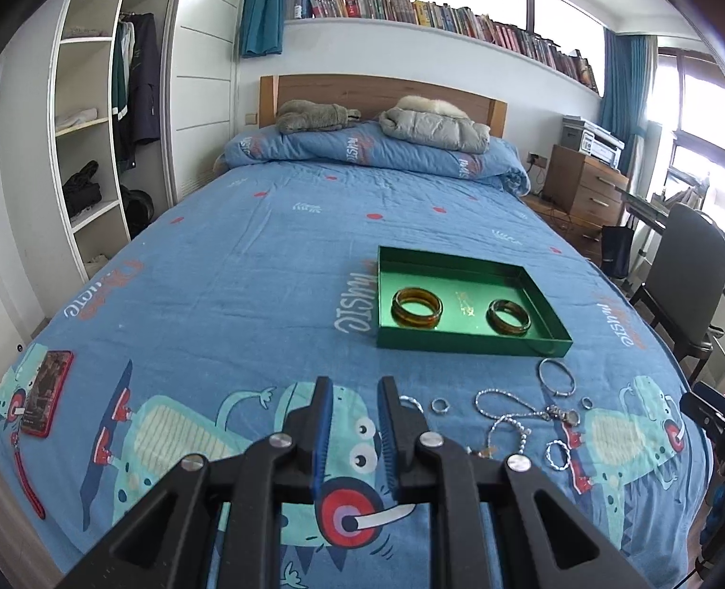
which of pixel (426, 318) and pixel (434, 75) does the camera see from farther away pixel (434, 75)
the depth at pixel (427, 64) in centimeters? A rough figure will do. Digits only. 137
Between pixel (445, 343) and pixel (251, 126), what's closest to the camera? pixel (445, 343)
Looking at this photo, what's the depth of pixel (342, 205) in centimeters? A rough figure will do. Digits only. 79
